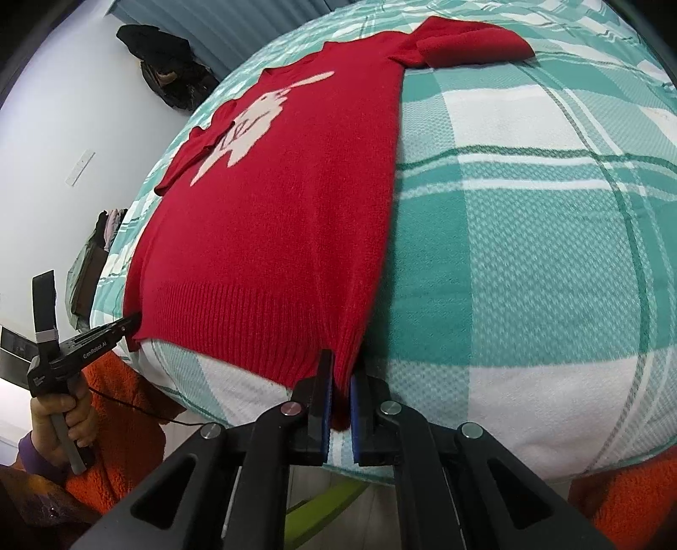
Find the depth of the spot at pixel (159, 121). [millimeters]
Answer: ~1576 mm
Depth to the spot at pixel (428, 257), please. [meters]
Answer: ~0.09 m
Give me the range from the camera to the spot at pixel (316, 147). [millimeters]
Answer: ~146 mm
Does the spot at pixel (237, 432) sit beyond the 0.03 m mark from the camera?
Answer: yes
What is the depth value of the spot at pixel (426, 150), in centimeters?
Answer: ~11 cm
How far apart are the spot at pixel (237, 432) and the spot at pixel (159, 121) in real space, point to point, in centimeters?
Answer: ~275 cm
